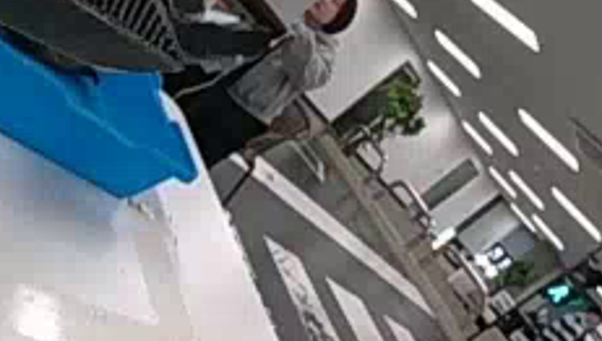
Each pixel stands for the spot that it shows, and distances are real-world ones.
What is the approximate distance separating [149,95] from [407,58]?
7561mm

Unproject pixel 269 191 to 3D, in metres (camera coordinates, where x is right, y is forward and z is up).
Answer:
(-0.226, 4.507, -0.169)

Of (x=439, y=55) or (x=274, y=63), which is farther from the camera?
(x=439, y=55)

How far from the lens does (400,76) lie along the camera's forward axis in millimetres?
7986

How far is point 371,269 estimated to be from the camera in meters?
5.61

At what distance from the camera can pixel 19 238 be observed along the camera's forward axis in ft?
1.47

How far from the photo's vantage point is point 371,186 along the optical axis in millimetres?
7947

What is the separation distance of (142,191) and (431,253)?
7534 mm

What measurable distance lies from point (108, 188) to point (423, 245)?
751.4 centimetres

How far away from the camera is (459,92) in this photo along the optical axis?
25.191 ft

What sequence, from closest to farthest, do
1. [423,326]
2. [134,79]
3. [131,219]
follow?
[131,219] < [134,79] < [423,326]

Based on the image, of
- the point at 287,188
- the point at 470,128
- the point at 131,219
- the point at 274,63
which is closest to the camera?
the point at 131,219

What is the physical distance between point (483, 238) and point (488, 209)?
41.9cm

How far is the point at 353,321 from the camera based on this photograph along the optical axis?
3.84 meters

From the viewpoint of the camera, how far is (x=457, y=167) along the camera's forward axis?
25.982 ft

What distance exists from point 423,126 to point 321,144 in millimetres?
1458

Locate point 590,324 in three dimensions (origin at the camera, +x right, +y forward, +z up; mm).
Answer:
(4606, 8299, -2445)

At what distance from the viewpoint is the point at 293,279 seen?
345.4 cm

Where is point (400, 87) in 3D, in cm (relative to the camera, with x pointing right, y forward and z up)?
(140.7, 794.8, 116.5)

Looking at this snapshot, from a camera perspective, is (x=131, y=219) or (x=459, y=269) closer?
(x=131, y=219)

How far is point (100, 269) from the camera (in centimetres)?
49.6

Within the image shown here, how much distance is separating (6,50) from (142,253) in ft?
0.68

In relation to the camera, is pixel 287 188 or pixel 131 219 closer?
pixel 131 219
